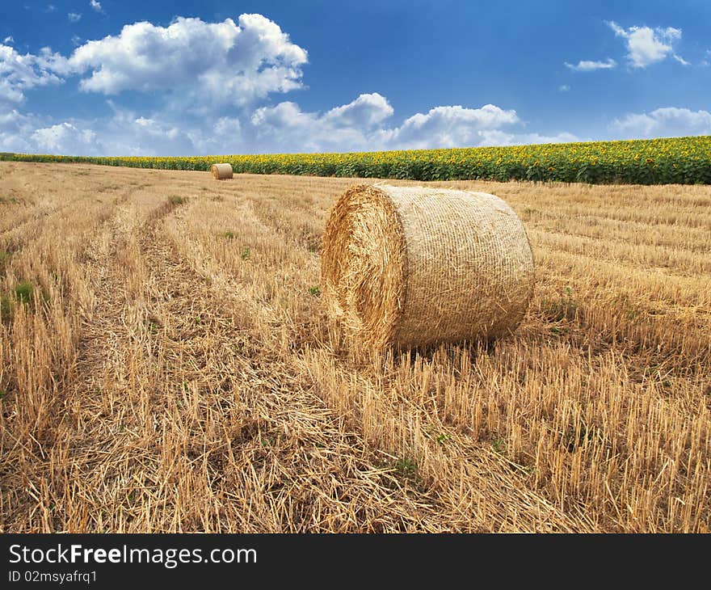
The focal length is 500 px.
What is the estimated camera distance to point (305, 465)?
327cm

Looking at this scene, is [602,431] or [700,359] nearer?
[602,431]

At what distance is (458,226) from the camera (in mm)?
4859

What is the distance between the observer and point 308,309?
638cm

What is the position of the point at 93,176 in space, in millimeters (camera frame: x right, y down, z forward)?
(-16722, -7549, 31703)

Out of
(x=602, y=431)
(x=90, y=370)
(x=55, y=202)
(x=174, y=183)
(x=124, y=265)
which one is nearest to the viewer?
(x=602, y=431)

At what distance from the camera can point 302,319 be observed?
601cm

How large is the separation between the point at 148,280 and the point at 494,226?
16.9 ft

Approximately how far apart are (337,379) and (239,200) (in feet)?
47.2

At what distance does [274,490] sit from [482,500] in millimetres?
1243

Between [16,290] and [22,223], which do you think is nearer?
[16,290]

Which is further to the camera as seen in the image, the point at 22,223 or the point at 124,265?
the point at 22,223

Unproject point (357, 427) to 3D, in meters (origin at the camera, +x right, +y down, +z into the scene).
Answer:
(0.02, 0.98, 3.70)

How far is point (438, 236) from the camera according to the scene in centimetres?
475

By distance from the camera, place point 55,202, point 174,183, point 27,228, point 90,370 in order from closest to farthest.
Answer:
point 90,370 < point 27,228 < point 55,202 < point 174,183

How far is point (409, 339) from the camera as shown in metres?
4.85

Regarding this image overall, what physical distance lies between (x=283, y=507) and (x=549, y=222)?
12.1 m

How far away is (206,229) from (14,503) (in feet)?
28.5

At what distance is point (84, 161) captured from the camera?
71938 mm

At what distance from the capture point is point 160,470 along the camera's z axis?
3.16m

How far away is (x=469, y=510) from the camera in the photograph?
2.84 metres

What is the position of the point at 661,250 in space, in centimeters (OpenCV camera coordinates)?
(581, -85, 945)

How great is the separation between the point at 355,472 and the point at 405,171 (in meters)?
28.3
